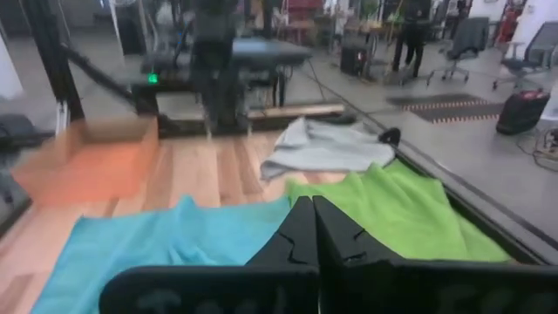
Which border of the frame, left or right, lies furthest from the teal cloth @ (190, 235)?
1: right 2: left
1
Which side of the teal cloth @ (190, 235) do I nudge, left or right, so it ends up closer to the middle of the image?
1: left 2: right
1
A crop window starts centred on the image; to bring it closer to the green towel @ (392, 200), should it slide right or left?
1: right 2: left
1
